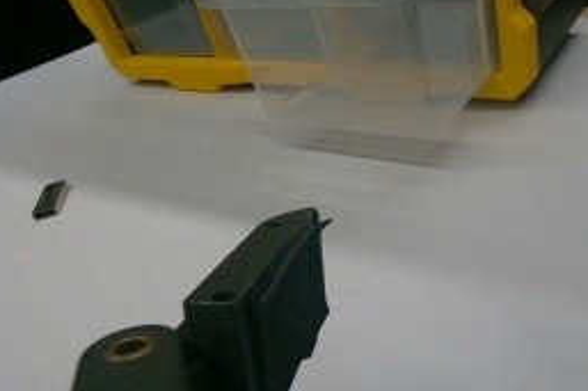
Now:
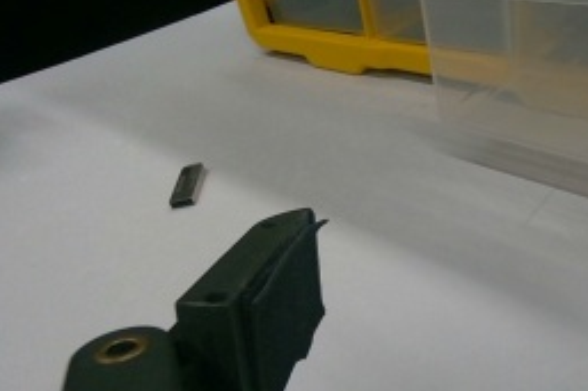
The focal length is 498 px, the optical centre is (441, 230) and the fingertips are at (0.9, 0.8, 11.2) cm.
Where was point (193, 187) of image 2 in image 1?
[55, 200]
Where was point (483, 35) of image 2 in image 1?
[299, 43]
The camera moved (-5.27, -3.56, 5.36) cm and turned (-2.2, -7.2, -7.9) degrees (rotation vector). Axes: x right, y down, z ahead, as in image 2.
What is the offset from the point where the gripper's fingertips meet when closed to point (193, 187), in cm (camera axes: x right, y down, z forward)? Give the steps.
Match in image 1: (55, 200)
Lens distortion: small
Corrected for the turn = (55, 200) rotated by (2.2, 7.2, 7.9) degrees = (153, 139)
Parallax in y = 139 - 187 = -48 px
Pixels from centre = 139 - 230 = -91 px
Depth = (focal length × move down - pixels from centre × move ahead) / parallax = (498 × (-3.56) - (-91) × 5.36) / (-48) = (-1772.88 - (-487.76)) / (-48) = -1285.12 / (-48) = 26.8 cm
Right of the camera = (x - centre x) × depth / focal length = (193 - 441) × 26.8 / 498 = -13.3 cm
Down from the camera = (y - centre y) × depth / focal length = (187 - 230) × 26.8 / 498 = -2.3 cm
Offset = (right, down, depth) - fingertips = (-13.3, -2.3, 26.8) - (0.9, 0.8, 11.2) = (-14.2, -3.1, 15.6) cm
Is that point where the fingertips would close? no
